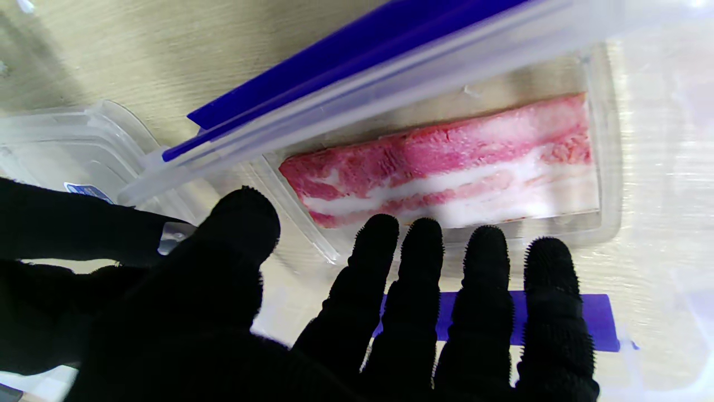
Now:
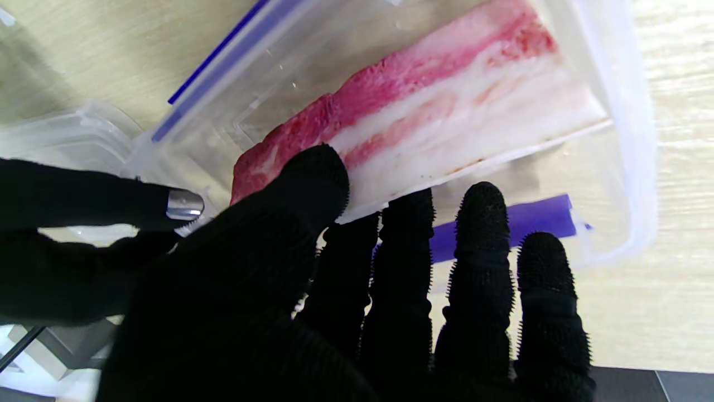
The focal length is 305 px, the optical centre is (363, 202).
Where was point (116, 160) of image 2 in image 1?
[121, 167]
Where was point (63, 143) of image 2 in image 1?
[66, 140]
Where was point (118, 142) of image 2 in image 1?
[126, 149]
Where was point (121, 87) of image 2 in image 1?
[136, 91]
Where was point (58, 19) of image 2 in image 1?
[77, 13]
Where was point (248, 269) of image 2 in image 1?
on the gripper
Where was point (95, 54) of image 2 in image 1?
[112, 54]
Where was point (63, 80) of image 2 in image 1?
[75, 76]
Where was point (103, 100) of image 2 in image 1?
[115, 102]
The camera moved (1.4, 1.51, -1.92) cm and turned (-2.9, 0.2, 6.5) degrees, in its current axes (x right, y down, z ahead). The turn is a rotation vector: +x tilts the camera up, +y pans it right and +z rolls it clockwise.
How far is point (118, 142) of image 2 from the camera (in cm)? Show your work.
In image 1: (126, 149)
Lens distortion: small
With the camera's turn undone = (126, 149) rotated by (2.9, -0.2, -6.5) degrees = (117, 160)
Parallax in y = 160 - 142 = 18 px
Pixels from centre = 160 - 202 = -42 px
Depth = (focal length * move down - pixels from centre * move ahead) / parallax = (305 * 1.51 - (-42) * (-1.92)) / 18 = (460.55 - 80.64) / 18 = 379.91 / 18 = 21.1 cm
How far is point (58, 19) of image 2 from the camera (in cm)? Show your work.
In image 1: (77, 13)
Lens distortion: too large to triangulate
Estimated depth: about 16.3 cm
